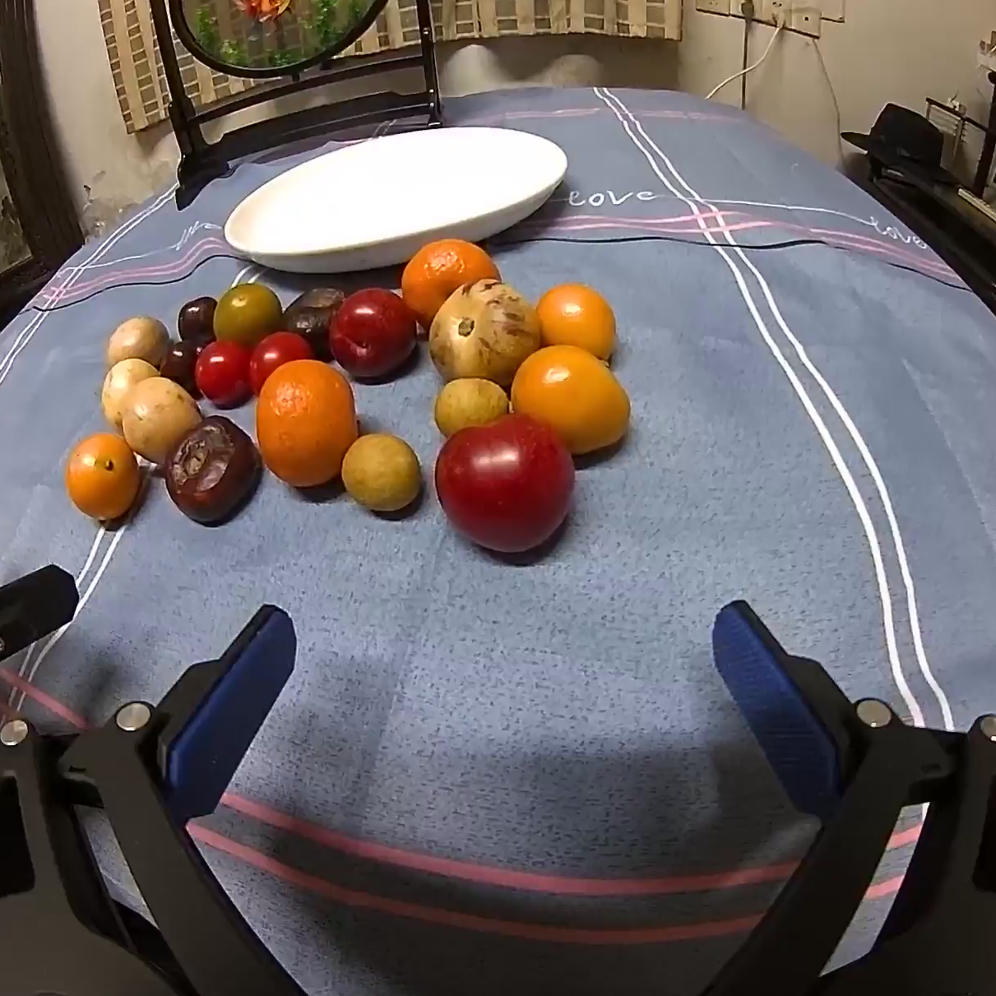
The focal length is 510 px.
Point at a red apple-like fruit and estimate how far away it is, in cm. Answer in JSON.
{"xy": [504, 478], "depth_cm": 13.7}
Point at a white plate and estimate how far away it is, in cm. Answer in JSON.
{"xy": [358, 206], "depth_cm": 35.1}
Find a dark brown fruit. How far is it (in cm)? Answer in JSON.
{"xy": [212, 470], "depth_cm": 16.9}
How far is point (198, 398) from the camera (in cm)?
22.0
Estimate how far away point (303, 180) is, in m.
0.37
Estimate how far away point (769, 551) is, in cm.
14.8
